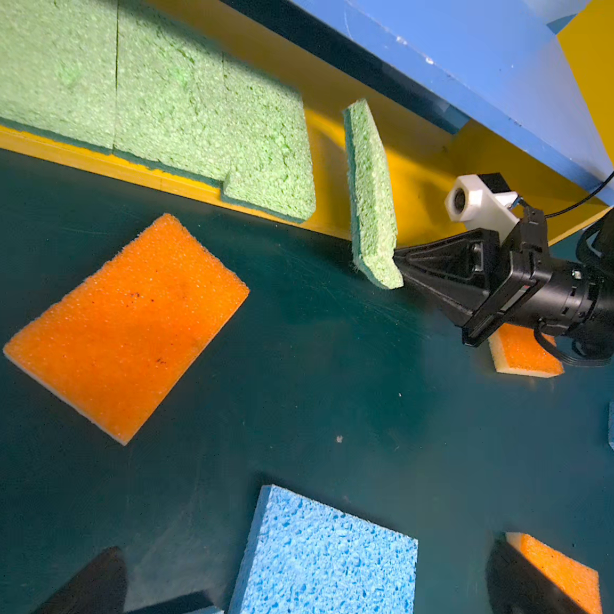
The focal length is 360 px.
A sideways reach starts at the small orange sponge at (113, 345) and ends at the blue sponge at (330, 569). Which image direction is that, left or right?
right
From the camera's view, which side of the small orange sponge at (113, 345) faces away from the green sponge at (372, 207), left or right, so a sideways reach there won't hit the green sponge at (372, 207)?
left
